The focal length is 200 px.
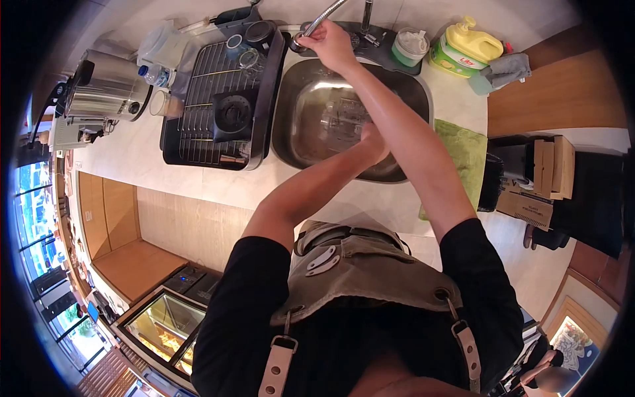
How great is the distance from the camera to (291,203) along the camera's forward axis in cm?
31.3

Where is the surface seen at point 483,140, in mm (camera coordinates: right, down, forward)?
(502, -188, 483)

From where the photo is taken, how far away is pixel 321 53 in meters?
0.307

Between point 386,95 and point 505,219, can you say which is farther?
point 505,219

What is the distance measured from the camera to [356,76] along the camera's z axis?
29.9cm

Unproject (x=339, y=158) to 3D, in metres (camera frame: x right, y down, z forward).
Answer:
(0.026, -0.079, 0.381)

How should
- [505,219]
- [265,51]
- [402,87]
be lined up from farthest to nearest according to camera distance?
1. [505,219]
2. [402,87]
3. [265,51]

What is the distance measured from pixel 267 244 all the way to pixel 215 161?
371mm

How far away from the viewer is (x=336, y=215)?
1.812ft

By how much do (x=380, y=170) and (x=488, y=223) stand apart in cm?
144.9

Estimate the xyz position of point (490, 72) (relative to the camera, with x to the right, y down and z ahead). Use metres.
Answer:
(0.453, -0.349, 0.332)

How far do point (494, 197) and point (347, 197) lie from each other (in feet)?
3.689

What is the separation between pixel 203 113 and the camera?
479mm

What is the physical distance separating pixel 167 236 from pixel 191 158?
1.780 metres

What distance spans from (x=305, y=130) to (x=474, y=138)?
60.7 cm

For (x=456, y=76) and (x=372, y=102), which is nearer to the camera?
(x=372, y=102)

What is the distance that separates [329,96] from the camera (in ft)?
2.363

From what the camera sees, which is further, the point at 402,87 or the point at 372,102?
the point at 402,87

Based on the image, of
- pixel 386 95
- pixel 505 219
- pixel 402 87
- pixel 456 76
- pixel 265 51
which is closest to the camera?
pixel 386 95

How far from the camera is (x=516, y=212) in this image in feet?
3.553

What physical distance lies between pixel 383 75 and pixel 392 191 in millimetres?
500

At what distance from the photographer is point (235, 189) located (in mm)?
562

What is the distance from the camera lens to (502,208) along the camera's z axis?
1.241 metres
